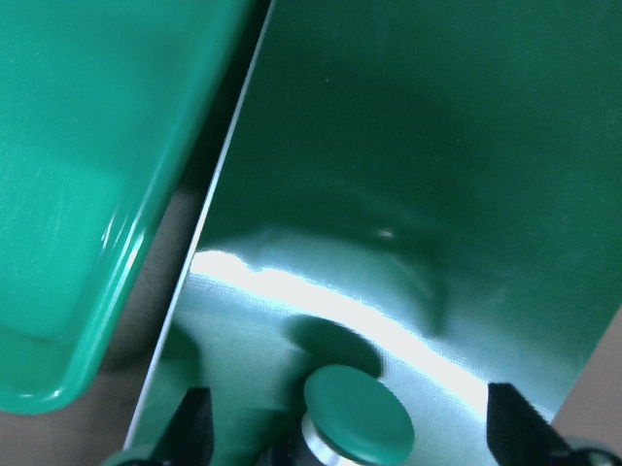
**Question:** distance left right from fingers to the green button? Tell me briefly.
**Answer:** Roughly 0.1 centimetres to the right.

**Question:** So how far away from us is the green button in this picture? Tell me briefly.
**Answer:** 14.4 centimetres, roughly.

